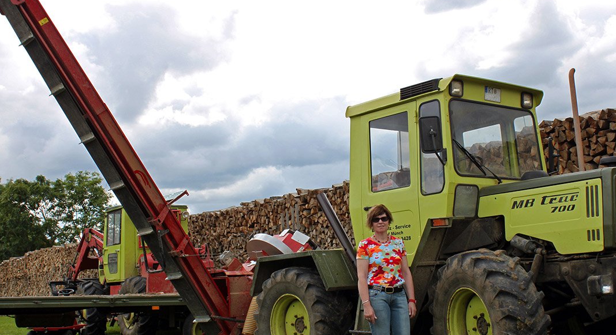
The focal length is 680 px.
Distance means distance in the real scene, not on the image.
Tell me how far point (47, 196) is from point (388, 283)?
139 ft

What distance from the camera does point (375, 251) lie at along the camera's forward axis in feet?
17.4

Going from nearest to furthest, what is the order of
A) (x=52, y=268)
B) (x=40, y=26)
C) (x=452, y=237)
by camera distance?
(x=452, y=237), (x=40, y=26), (x=52, y=268)

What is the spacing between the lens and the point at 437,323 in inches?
225

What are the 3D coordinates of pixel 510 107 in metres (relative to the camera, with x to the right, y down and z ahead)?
(2.03, -0.60, 6.81)

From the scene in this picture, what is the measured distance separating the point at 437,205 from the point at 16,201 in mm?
41943

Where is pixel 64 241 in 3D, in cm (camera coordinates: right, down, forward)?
(-1523, 467, 4351)

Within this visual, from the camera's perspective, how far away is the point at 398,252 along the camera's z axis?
5.33m

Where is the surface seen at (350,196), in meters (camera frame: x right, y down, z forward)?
(0.45, 0.31, 7.15)

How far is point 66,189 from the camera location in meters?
44.4

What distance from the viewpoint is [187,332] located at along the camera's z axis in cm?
1024

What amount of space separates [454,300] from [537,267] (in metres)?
0.72

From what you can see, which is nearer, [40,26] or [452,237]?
[452,237]

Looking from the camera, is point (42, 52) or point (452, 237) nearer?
point (452, 237)

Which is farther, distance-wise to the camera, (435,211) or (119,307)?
(119,307)

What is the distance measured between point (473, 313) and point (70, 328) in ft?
25.0

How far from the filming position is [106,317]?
43.8 ft

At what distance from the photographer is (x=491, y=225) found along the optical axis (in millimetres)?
6162

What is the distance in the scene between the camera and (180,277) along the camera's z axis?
854cm

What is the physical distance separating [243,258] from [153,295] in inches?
211

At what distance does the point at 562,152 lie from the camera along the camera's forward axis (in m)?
8.85

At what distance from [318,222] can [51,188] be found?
3500 centimetres

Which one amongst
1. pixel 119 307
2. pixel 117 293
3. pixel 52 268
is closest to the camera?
pixel 119 307
